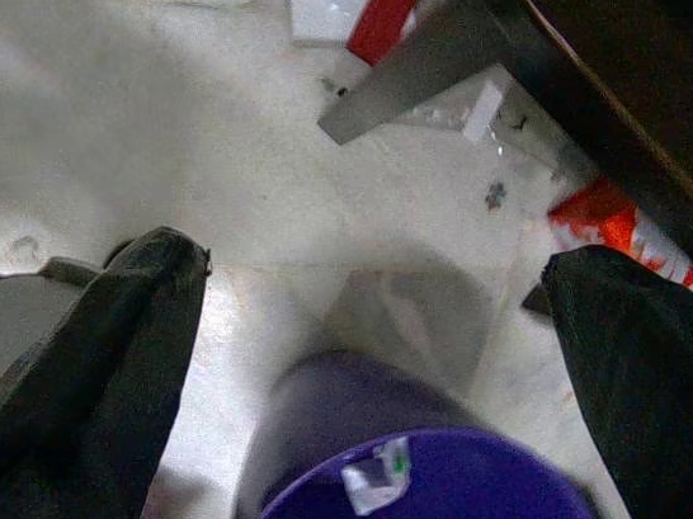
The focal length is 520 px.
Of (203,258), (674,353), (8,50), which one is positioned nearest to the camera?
(674,353)

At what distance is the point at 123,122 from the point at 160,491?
17.11 inches

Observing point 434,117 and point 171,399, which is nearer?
point 171,399

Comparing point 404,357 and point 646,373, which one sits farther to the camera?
point 404,357

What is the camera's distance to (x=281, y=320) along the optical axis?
2.078 feet

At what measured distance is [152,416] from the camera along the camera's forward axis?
7.8cm

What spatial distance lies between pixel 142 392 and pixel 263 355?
57.4 centimetres

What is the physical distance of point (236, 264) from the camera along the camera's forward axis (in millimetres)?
611

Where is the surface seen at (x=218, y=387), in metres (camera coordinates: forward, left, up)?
(0.625, 0.155, -0.155)

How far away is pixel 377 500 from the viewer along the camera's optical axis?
55.3 cm

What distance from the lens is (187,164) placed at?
584 mm

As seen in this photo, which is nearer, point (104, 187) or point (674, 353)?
point (674, 353)

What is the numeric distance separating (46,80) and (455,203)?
0.498 metres

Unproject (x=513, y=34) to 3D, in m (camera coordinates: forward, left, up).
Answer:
(0.217, -0.071, 0.096)

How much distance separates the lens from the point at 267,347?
63.4 cm

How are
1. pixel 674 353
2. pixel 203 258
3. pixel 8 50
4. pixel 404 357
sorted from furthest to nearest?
pixel 404 357
pixel 8 50
pixel 203 258
pixel 674 353

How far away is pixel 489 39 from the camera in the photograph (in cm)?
23.4

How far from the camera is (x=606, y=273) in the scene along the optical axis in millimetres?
83

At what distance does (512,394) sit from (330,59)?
0.506 meters

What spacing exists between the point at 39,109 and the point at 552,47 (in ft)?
1.791

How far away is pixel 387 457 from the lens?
21.67 inches

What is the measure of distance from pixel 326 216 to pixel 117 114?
10.44 inches

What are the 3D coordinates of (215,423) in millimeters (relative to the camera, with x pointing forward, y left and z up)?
(629, 160, -198)
